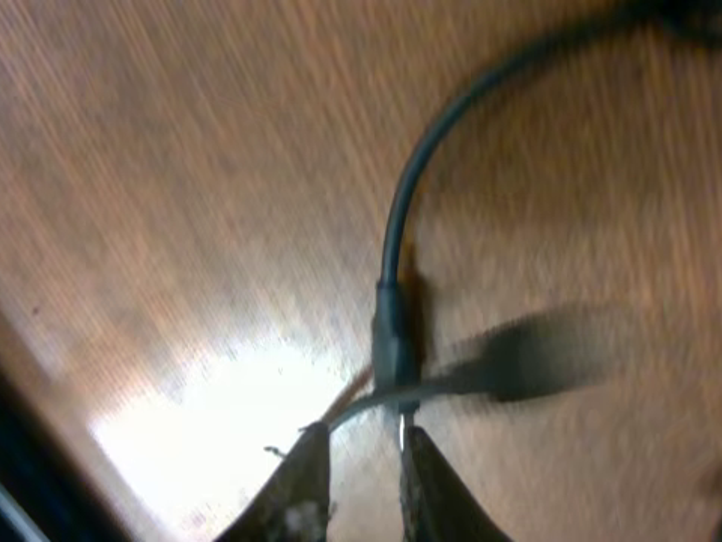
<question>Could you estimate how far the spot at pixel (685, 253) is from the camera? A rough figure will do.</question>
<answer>about 11 cm</answer>
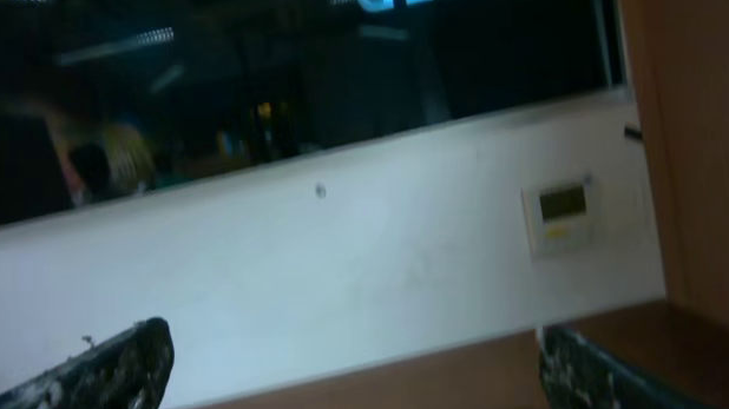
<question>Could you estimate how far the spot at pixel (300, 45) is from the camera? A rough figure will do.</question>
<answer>about 64 cm</answer>
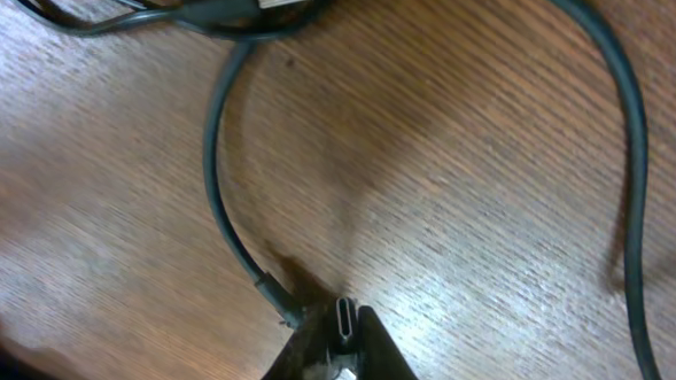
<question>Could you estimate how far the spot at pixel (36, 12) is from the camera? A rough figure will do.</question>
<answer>about 11 cm</answer>
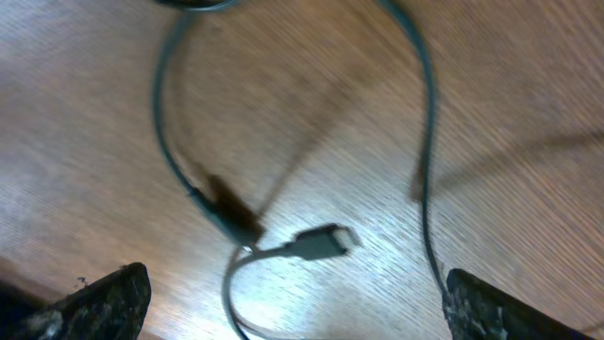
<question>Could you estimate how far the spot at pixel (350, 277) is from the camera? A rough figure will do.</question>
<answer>about 18 cm</answer>
